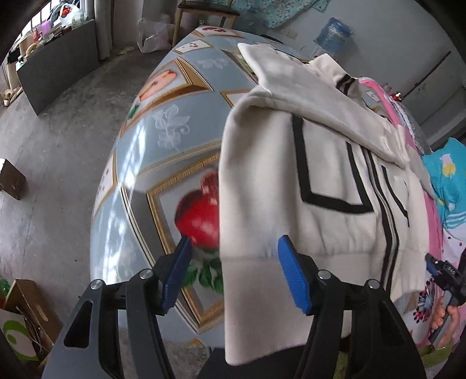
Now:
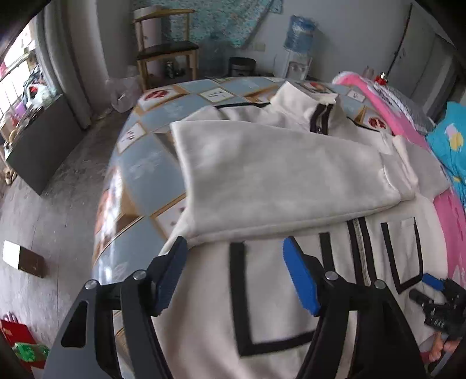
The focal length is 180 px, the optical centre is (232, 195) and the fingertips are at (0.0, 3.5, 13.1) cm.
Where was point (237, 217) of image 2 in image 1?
[299, 100]
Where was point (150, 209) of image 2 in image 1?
[220, 88]
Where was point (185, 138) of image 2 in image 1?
[252, 54]
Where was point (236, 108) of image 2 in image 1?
[286, 54]
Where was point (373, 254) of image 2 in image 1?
[379, 182]
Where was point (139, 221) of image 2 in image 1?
[208, 92]
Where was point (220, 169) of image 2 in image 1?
[281, 76]
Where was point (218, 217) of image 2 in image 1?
[285, 95]
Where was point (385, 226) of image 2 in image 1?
[384, 170]
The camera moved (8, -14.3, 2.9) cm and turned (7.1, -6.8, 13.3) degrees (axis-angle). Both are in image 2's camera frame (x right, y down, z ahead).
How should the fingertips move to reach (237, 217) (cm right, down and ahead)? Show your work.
In image 1: (299, 100)
Lens distortion: too large to triangulate
Estimated depth ~ 18.4 cm
Right of the camera = (x - centre x) * depth / focal length = (237 - 232) * 18.4 / 180 = 0.5 cm
Down from the camera = (y - centre y) * depth / focal length = (217 - 195) * 18.4 / 180 = 2.2 cm
Offset = (right, down, depth) - fingertips = (0.5, 2.2, 18.4) - (0.0, 3.5, 13.1) = (0.5, -1.3, 5.3) cm
Between the fingers? no
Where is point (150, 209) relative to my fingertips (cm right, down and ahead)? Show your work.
In image 1: (220, 88)
Lens distortion: too large to triangulate
Estimated depth ~ 20.5 cm
Right of the camera ~ -10.1 cm
Down from the camera ~ 1.7 cm
Offset = (right, down, depth) - fingertips = (-10.1, 1.7, 20.5) - (0.0, 3.5, 13.1) = (-10.1, -1.8, 7.4) cm
Between the fingers? no
